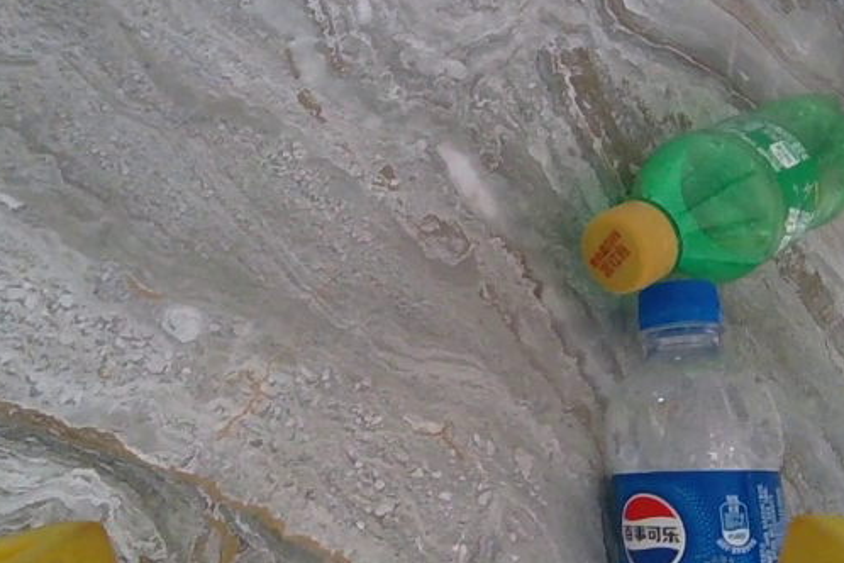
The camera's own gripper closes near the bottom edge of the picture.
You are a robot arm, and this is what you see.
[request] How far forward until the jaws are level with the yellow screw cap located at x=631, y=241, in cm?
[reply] 14.4 centimeters
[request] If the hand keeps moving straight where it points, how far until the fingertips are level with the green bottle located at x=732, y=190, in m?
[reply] 0.165 meters
